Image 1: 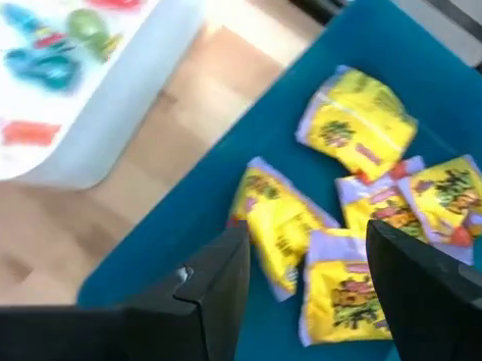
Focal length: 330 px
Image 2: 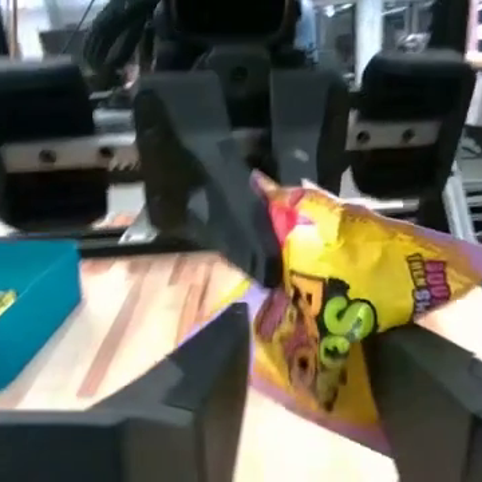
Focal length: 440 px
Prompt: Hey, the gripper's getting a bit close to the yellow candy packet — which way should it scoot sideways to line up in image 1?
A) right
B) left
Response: A

